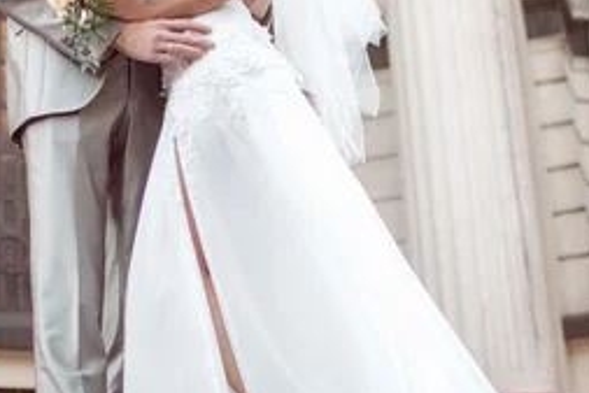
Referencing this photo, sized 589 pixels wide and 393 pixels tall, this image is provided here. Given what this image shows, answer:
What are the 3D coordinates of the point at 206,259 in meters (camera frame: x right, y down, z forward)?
(-0.25, 0.18, 4.32)

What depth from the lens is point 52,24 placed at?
4.16 metres

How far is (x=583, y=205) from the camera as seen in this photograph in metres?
14.0

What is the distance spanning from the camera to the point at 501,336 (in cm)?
992

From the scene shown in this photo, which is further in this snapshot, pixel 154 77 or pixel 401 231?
pixel 401 231

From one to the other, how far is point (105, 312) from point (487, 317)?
234 inches

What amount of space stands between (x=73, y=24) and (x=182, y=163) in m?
0.52

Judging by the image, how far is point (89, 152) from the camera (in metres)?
4.22

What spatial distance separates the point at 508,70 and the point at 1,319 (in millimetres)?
4463

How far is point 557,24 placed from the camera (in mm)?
14254

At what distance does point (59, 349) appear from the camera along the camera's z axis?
13.2ft

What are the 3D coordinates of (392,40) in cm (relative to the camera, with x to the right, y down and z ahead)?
(68, -109, 1066)

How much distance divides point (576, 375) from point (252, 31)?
9645mm

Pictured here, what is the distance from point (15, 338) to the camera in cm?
1177

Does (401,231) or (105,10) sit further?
(401,231)

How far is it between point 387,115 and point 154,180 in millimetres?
9299

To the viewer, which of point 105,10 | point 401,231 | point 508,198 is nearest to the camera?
point 105,10

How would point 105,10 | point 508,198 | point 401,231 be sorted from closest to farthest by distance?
point 105,10 → point 508,198 → point 401,231

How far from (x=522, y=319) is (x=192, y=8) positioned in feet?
19.9

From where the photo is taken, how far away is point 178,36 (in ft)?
14.0

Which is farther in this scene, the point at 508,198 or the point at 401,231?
the point at 401,231

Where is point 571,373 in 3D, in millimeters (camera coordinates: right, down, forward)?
(2406, 1540, 13590)

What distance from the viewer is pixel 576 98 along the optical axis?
47.4 ft
